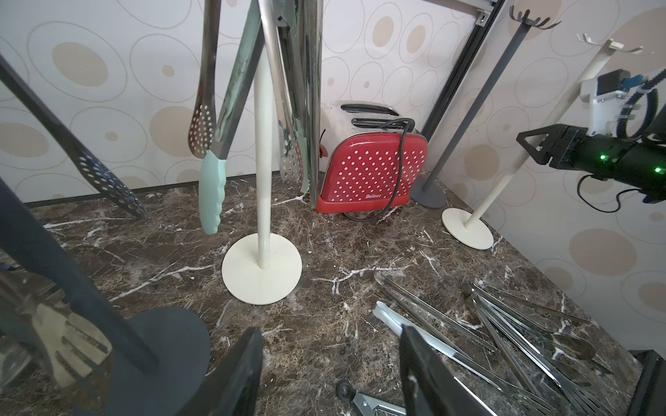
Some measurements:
Query: To reach the shiny steel tong near (283,23), how far do I go left or right, up or down, forward or back?
Result: left by 1.4 in / up by 4.9 in / forward by 5.8 in
